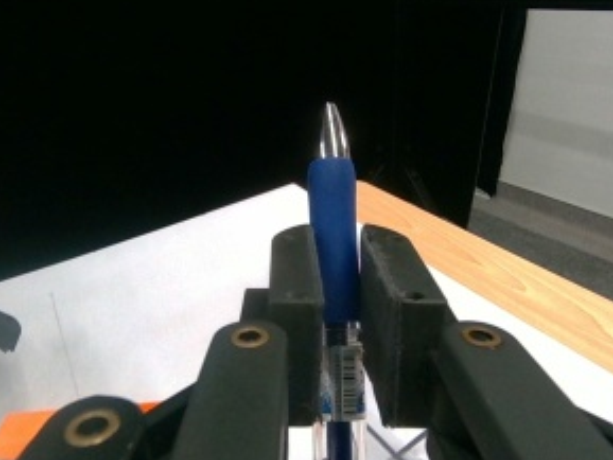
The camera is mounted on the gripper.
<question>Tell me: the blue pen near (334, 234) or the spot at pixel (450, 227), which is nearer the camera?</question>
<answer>the blue pen near (334, 234)</answer>
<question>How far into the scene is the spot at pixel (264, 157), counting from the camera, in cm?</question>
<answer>123.9 centimeters</answer>
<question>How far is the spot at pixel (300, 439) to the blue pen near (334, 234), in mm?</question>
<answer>218 millimeters</answer>
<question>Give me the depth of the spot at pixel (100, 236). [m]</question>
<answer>1.067 meters</answer>
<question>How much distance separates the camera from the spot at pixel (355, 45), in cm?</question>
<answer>126.1 centimeters</answer>
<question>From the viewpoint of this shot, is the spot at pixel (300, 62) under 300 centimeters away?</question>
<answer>yes</answer>
